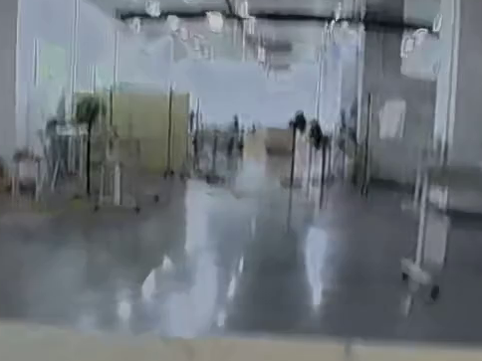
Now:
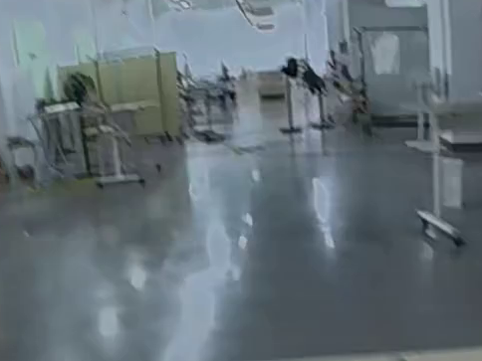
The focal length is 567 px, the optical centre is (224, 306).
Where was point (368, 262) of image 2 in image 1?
[347, 303]
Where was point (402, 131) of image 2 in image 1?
[399, 195]
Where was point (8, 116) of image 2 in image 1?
[18, 131]
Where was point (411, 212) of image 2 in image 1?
[395, 263]
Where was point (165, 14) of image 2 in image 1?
[185, 59]
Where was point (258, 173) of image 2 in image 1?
[256, 222]
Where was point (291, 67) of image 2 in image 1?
[299, 121]
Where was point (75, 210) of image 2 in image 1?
[70, 226]
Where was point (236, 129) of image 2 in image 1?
[239, 176]
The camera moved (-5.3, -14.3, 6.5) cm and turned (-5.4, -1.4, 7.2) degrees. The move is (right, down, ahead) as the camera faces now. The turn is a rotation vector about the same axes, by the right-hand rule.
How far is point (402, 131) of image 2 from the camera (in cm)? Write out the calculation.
Match in image 1: (399, 195)
Lens distortion: too large to triangulate
Depth: about 627.4 cm
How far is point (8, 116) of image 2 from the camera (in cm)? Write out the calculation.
Match in image 1: (18, 131)
Lens distortion: too large to triangulate
Depth: about 612.3 cm
